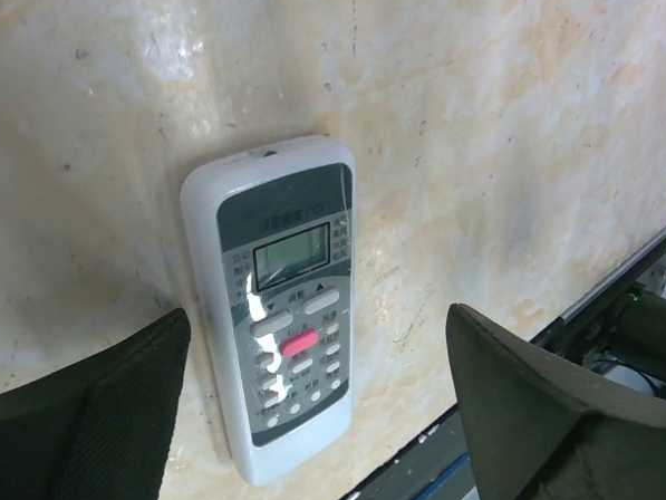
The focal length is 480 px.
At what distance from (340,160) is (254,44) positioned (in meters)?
0.039

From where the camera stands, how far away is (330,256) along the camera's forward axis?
0.156 metres

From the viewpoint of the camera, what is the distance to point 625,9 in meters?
0.239

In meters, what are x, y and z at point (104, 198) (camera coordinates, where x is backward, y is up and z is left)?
(-0.121, 0.013, 0.058)

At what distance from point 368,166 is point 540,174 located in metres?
0.125

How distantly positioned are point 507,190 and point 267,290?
0.485 ft

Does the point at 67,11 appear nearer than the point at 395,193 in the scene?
Yes

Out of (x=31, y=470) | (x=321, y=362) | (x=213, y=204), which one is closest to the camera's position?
(x=31, y=470)

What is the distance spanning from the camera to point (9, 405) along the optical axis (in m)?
0.073

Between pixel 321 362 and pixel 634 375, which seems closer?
pixel 321 362

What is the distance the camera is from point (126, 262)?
13.2 cm

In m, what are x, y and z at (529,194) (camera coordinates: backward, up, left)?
(-0.256, 0.029, -0.103)

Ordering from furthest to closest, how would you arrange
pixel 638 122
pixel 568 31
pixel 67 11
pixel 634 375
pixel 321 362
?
pixel 634 375 > pixel 638 122 > pixel 568 31 > pixel 321 362 > pixel 67 11

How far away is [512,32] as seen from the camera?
0.193m

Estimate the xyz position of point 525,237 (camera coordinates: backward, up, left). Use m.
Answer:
(-0.273, 0.007, -0.108)

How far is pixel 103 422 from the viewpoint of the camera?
8.5cm

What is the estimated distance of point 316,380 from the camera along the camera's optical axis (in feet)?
0.587

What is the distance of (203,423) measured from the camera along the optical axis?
0.176 metres

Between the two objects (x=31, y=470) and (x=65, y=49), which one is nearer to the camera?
(x=31, y=470)

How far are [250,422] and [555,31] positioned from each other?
0.204 metres

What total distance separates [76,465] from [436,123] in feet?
0.531

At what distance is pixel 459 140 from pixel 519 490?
0.461ft

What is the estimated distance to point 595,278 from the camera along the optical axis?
14.81 inches
